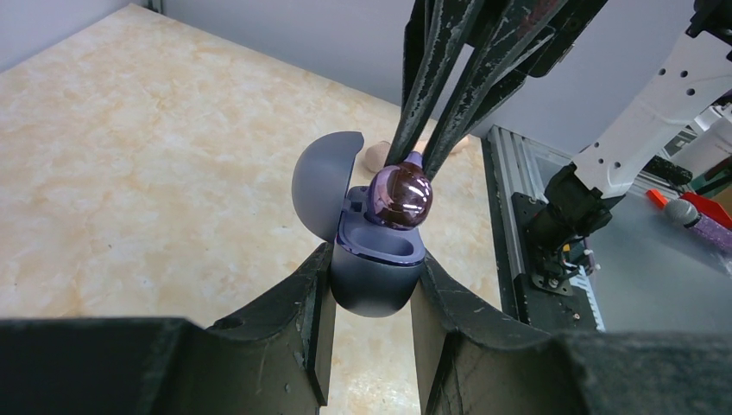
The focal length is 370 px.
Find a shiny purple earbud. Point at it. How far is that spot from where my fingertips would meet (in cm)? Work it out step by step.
Where the fingertips would meet: at (372, 256), depth ≈ 14.9 cm
Shiny purple earbud: at (400, 189), depth ≈ 10.7 cm
Forward = object depth - fingertip depth = 10.7 - 14.9 = -4.2 cm
Right of the fingertips ≈ 0.8 cm
Down from the fingertips ≈ -2.4 cm
Straight-line distance = √(forward² + right² + down²) = √((-4.2)² + 0.8² + (-2.4)²) = 4.9 cm
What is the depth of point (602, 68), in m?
0.711
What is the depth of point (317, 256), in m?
0.128
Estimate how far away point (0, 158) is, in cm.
39.6
